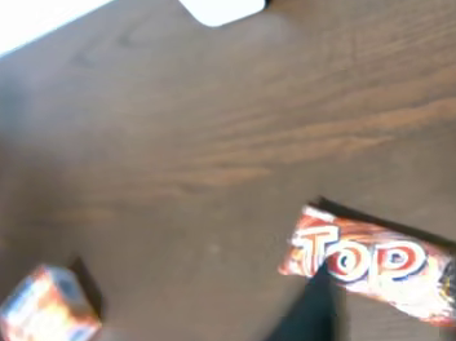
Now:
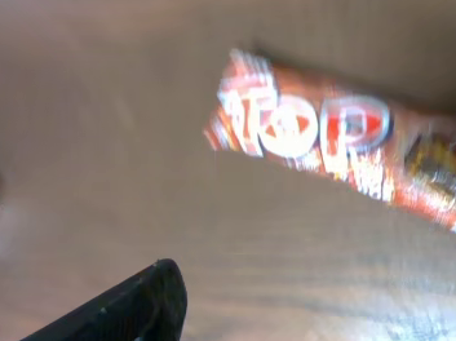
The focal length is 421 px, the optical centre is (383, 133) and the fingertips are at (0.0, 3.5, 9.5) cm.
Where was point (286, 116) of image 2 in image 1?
[344, 253]
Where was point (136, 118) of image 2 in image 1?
[222, 253]
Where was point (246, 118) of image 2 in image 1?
[312, 254]
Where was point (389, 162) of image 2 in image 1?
[423, 287]
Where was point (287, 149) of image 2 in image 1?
[343, 276]
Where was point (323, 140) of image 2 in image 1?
[372, 271]
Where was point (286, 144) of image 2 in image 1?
[342, 273]
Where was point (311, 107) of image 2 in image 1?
[364, 248]
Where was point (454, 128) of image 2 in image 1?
out of view
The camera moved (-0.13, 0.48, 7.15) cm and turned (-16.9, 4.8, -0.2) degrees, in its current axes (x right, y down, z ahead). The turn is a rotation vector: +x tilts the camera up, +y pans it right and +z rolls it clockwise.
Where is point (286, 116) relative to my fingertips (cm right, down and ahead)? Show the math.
In image 1: (344, 253)
Lens distortion: small
With the camera's turn undone = (344, 253) rotated by (16.9, -4.8, 0.2) degrees = (310, 126)
Shift in x = 310 - 286 = 24 px
Pixels from centre = 310 - 383 = -73 px
Depth = (focal length · move right - pixels from centre · move ahead) / shift = (421 · (-0.13) - (-73) · 7.15) / 24 = (-54.73 - (-521.95)) / 24 = 467.22 / 24 = 19.5 cm
Right of the camera = (x - centre x) · depth / focal length = (286 - 383) · 19.5 / 421 = -4.5 cm
Down from the camera = (y - centre y) · depth / focal length = (116 - 133) · 19.5 / 421 = -0.8 cm
Offset = (right, down, depth) - fingertips = (-4.5, -0.8, 19.5) - (0.0, 3.5, 9.5) = (-4.5, -4.3, 10.0) cm
Would closing now pinch that exact spot? no
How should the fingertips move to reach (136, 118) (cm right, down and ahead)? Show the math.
In image 1: (222, 253)
Lens distortion: small
With the camera's turn undone = (222, 253) rotated by (16.9, -4.8, 0.2) degrees = (187, 127)
Shift in x = 187 - 136 = 51 px
Pixels from centre = 187 - 383 = -196 px
Depth = (focal length · move right - pixels from centre · move ahead) / shift = (421 · (-0.13) - (-196) · 7.15) / 51 = (-54.73 - (-1401.4)) / 51 = 1346.67 / 51 = 26.4 cm
Right of the camera ≈ -15.6 cm
Down from the camera ≈ -1.0 cm
Offset = (right, down, depth) - fingertips = (-15.6, -1.0, 26.4) - (0.0, 3.5, 9.5) = (-15.6, -4.5, 16.9) cm
Would closing now pinch that exact spot? no
